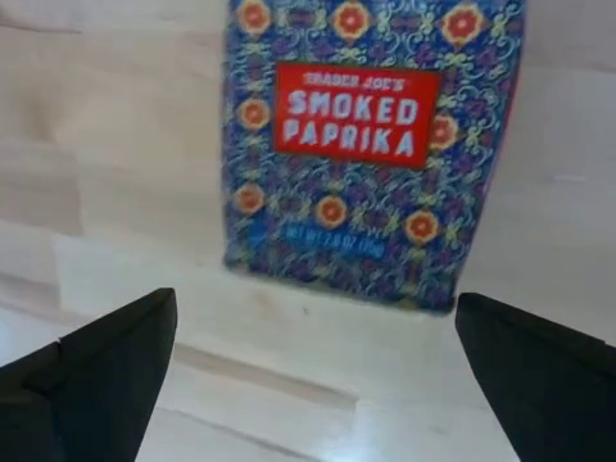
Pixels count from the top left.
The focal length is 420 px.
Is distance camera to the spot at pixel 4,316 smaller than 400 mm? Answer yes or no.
Yes.
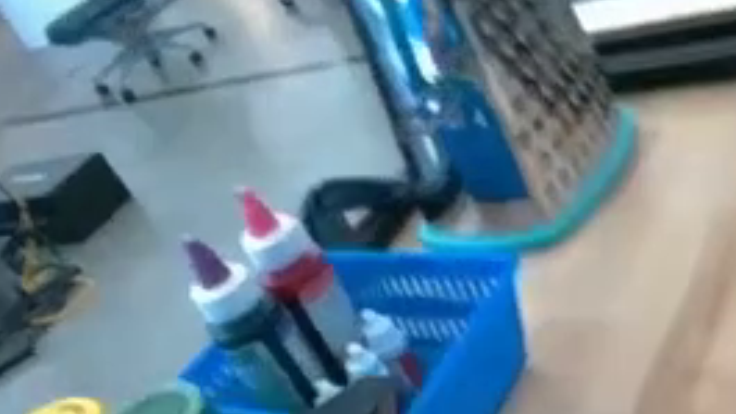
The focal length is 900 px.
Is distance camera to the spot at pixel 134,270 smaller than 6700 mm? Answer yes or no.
Yes.
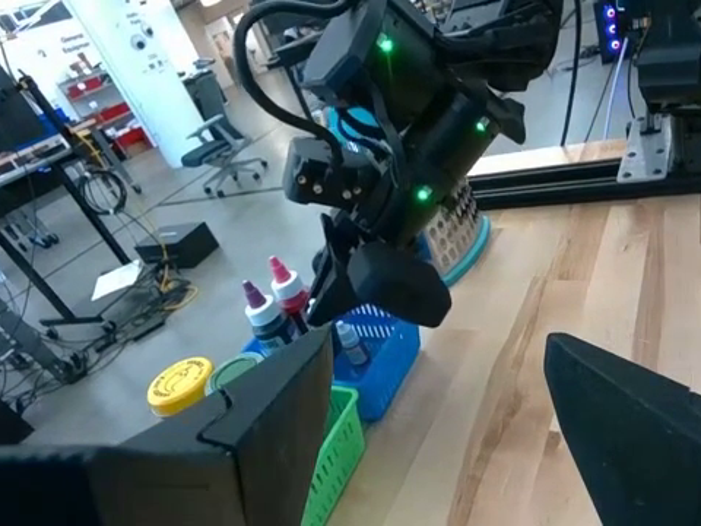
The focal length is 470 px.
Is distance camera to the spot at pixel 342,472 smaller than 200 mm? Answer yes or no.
No.
